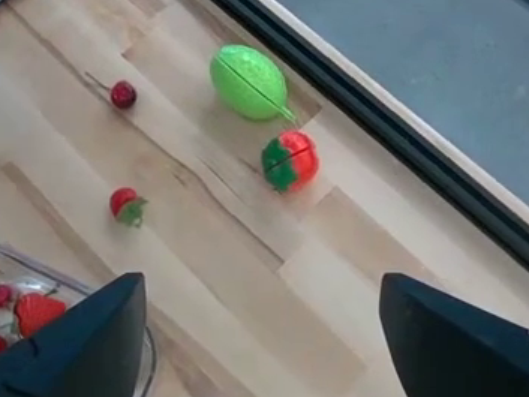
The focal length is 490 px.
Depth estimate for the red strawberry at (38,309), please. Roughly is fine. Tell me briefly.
34 cm from the camera.
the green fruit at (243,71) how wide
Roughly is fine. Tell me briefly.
Something like 6 cm.
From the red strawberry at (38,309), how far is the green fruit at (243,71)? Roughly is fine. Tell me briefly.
Approximately 23 cm.
